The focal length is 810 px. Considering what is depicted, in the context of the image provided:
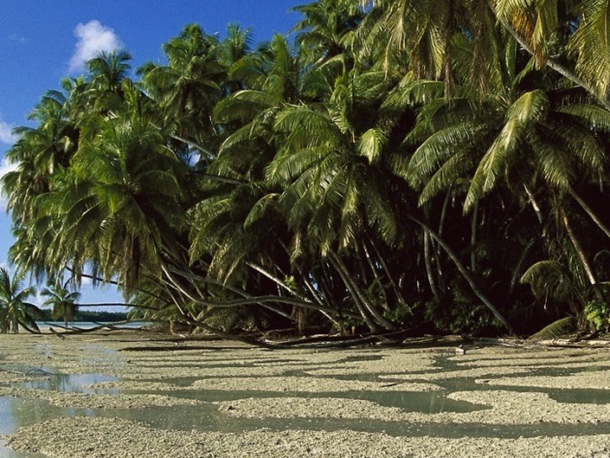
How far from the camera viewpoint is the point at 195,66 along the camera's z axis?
36.4 m

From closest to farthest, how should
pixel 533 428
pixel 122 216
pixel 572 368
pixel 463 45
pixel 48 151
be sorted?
pixel 533 428
pixel 572 368
pixel 463 45
pixel 122 216
pixel 48 151

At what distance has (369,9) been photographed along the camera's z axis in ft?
66.2

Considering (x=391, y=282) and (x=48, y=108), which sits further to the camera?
(x=48, y=108)

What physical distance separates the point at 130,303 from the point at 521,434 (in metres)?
28.4

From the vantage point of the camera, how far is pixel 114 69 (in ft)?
154

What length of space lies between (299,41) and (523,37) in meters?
19.4

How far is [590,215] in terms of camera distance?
2137cm

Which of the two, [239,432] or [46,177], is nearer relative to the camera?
[239,432]

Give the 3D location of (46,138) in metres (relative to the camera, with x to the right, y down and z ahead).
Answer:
(-12.67, -4.49, 44.17)

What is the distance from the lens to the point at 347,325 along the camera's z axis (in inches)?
1116

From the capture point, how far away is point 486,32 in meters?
16.2

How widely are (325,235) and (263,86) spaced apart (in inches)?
278

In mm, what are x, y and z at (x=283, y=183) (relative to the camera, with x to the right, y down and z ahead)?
(-597, -1431, 26568)

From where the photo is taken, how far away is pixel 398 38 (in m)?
16.2

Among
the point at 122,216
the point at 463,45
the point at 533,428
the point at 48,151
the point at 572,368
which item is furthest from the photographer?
the point at 48,151

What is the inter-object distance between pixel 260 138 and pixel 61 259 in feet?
28.4

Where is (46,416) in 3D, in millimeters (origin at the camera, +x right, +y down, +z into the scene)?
(-3197, 2380, 11011)

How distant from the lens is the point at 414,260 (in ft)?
98.0

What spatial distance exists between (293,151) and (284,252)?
8.74 m

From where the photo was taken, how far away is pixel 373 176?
23.6 metres

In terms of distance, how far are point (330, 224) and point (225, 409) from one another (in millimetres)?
13732

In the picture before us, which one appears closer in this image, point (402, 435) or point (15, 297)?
point (402, 435)
